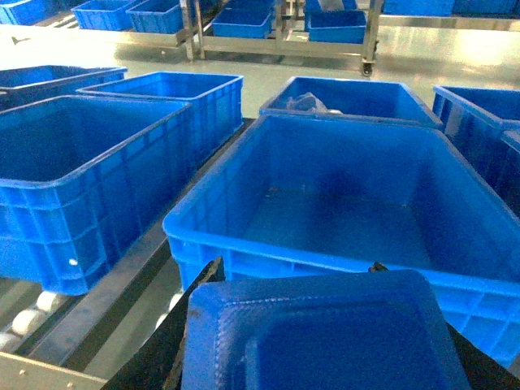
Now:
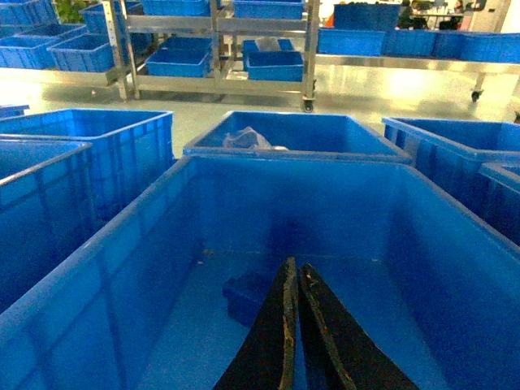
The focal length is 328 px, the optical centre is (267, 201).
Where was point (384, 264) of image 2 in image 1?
[410, 208]
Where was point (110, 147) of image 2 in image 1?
[200, 106]
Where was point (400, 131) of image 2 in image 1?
[447, 100]
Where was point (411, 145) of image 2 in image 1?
[454, 113]
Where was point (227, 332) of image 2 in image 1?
[288, 240]
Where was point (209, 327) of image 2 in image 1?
[275, 235]
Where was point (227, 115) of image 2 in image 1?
[291, 81]
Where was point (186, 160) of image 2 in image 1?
[263, 118]
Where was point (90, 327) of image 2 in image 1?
[219, 210]
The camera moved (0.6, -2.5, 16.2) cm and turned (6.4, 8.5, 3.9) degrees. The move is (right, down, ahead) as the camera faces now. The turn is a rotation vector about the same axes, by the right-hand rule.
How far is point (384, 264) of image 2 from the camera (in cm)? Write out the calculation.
Match in image 1: (410, 208)
Lens distortion: small
Without the rotation = (410, 208) rotated by (-6.4, -8.5, -3.9) degrees = (357, 236)
Disparity in y = 236 - 264 = -28 px
Pixels from centre = 236 - 201 = 35 px
Depth = (focal length · move down - pixels from centre · move ahead) / disparity = (328 · (-2.5) - 35 · 16.2) / (-28) = (-820 - 567) / (-28) = -1387 / (-28) = 49.5 cm
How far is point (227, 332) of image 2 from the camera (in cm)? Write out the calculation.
Match in image 1: (288, 240)
Lens distortion: small
Without the rotation = (288, 240) rotated by (-6.4, -8.5, -3.9) degrees = (243, 278)
Disparity in y = 278 - 332 = -54 px
Pixels from centre = 278 - 201 = 77 px
Depth = (focal length · move down - pixels from centre · move ahead) / disparity = (328 · (-2.5) - 77 · 16.2) / (-54) = (-820 - 1247.4) / (-54) = -2067.4 / (-54) = 38.3 cm
